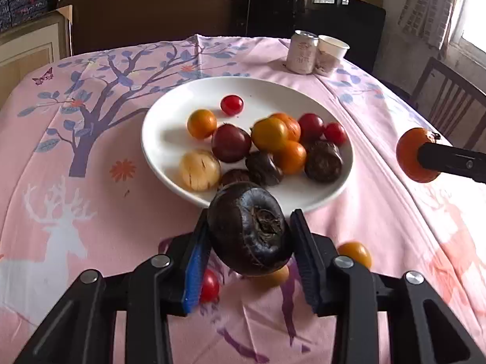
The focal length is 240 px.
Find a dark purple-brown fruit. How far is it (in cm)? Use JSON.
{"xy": [251, 228], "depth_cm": 9.5}
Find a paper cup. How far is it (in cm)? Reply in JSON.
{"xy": [332, 54], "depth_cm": 48.0}
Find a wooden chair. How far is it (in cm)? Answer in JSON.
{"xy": [452, 102], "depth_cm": 68.8}
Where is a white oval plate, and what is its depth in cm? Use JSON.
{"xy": [160, 149], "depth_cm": 25.6}
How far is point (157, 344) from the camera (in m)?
0.042
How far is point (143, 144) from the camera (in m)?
0.229
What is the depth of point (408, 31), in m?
1.158
